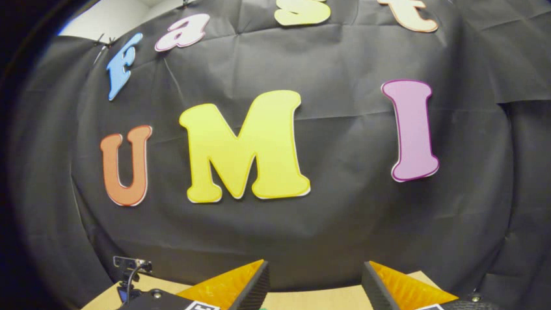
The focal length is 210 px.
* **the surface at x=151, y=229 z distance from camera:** 21.8 inches
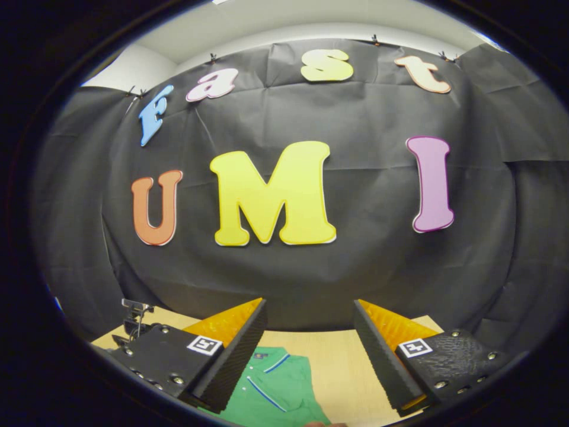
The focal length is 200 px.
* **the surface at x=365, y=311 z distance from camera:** 4.3 inches
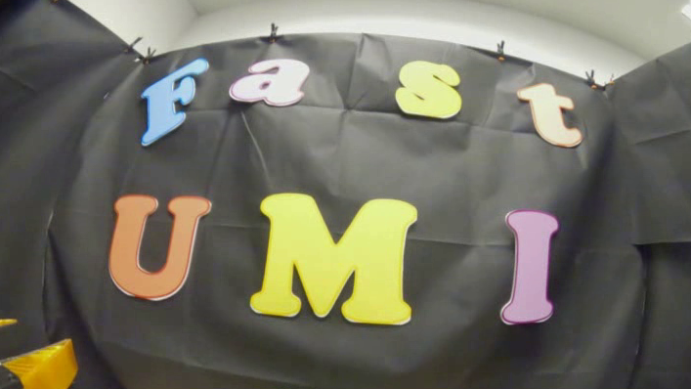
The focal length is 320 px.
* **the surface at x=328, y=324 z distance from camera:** 23.2 inches
